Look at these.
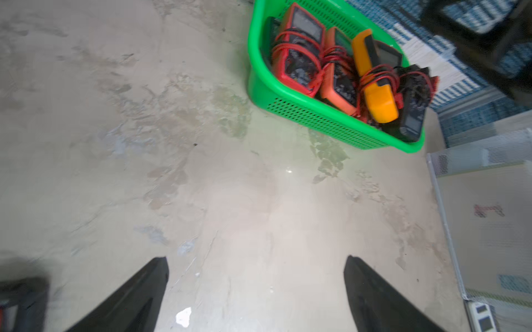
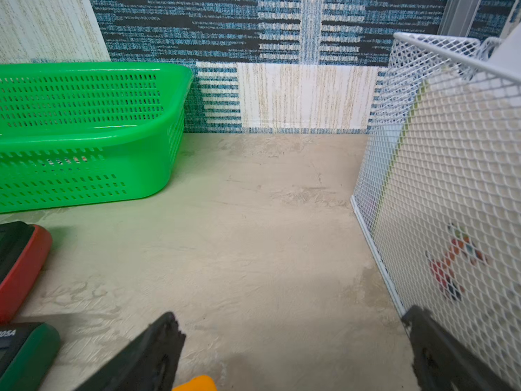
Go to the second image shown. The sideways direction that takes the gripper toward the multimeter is left.
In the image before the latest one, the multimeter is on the right.
